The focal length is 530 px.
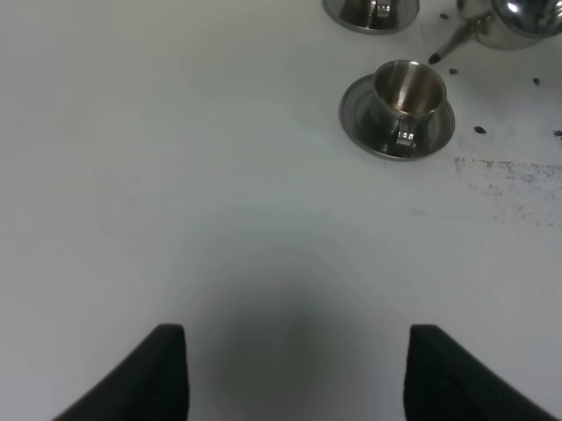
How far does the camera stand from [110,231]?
0.401 meters

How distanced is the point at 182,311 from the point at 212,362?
4.2 cm

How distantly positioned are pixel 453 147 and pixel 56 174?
0.337m

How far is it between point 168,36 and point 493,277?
37.7cm

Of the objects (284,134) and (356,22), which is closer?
(284,134)

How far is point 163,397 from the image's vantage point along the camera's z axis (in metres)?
0.088

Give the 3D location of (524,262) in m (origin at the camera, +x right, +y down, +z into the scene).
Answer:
(0.184, 0.038, 0.415)

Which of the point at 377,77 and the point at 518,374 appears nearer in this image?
the point at 518,374

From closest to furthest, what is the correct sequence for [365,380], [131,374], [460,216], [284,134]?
1. [131,374]
2. [365,380]
3. [460,216]
4. [284,134]

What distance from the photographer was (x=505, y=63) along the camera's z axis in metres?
0.553

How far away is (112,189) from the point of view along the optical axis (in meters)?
0.423

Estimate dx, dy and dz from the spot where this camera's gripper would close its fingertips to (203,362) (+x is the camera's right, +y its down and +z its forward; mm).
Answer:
(-57, 67, 224)

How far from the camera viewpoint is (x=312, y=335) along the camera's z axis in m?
0.367

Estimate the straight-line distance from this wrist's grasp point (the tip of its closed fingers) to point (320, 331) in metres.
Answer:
0.251

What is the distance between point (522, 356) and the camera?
0.371 m

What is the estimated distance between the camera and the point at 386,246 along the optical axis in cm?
41.3

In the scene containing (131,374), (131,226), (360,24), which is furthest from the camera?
(360,24)

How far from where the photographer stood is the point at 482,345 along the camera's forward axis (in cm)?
37.3

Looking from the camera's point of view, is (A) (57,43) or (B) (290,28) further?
(B) (290,28)

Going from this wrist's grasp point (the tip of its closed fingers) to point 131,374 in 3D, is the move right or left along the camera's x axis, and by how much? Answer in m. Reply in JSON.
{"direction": "left", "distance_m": 0.031}

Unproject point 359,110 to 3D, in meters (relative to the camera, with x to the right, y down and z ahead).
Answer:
(0.066, -0.092, 0.475)

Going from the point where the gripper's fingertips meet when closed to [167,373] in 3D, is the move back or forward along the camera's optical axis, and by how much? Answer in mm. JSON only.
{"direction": "back", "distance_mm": 29}

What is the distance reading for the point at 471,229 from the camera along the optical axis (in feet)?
1.407

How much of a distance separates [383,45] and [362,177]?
0.182 m

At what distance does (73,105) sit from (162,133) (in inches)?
3.31

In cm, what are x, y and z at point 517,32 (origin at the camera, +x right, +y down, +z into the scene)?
(17.0, -13.3, 39.4)

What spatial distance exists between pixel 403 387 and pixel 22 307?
12.73 inches
